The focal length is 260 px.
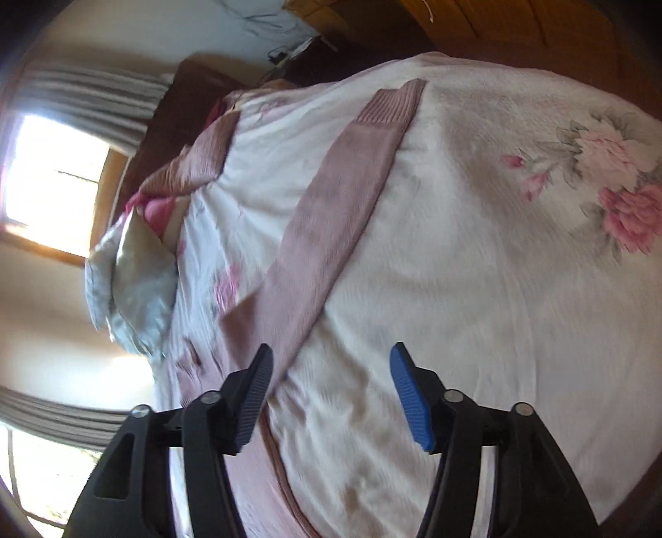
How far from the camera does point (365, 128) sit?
0.899ft

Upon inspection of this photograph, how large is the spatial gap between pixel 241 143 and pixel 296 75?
0.84 meters

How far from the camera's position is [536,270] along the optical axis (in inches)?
5.24

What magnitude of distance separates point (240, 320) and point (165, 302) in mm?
697

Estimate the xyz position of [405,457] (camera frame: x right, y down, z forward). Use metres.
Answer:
(0.066, 0.150, 0.172)

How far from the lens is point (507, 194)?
0.506 feet

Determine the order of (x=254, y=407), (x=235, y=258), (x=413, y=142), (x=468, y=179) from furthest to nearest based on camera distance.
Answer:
(x=235, y=258), (x=413, y=142), (x=468, y=179), (x=254, y=407)

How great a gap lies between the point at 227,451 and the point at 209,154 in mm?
1057

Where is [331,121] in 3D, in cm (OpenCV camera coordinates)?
(0.5, -25.7, 34.8)

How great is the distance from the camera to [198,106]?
3.884ft

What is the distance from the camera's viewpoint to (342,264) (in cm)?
26.4

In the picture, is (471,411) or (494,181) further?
(494,181)

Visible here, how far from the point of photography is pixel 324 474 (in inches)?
8.79

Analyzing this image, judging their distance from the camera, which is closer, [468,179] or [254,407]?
[254,407]

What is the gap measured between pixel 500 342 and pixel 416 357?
0.07 metres

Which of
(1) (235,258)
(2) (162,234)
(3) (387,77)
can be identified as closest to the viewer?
(3) (387,77)

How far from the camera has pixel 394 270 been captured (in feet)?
0.72

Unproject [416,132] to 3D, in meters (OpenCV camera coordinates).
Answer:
(0.092, -0.157, 0.223)

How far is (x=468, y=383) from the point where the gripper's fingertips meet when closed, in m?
0.11

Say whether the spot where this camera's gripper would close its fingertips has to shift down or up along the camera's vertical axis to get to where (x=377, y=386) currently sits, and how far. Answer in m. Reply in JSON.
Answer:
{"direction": "down", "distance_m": 0.058}

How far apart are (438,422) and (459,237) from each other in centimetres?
15.1

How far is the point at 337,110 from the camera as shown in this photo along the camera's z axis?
13.55 inches

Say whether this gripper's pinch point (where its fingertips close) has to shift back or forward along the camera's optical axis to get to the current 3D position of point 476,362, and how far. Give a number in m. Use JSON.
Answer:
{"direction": "forward", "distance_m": 0.024}

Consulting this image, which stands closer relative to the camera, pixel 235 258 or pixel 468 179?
pixel 468 179

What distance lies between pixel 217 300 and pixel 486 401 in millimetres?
509

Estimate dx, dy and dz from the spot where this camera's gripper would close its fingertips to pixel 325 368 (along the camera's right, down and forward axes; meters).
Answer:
(-0.005, 0.056, 0.130)

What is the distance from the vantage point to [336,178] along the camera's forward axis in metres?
0.29
